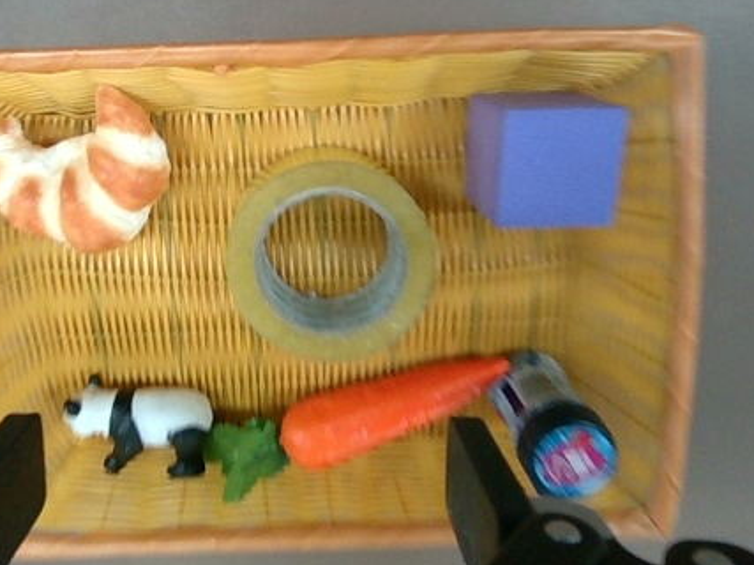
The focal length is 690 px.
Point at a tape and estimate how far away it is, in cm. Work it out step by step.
Pixel: (350, 323)
Edge pixels: (255, 186), (403, 333)
Size in pixels = sqrt((403 - 255)**2 + (333 - 186)**2) = 209 px
Physical size ~ 11.3 cm
Distance = focal length * physical size / size in pixels = 690 * 11.3 / 209 = 37.3 cm
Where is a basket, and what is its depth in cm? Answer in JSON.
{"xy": [32, 315], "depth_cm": 41.4}
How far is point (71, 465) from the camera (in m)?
0.425
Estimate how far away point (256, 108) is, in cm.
39.0
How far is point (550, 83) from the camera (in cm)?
36.7
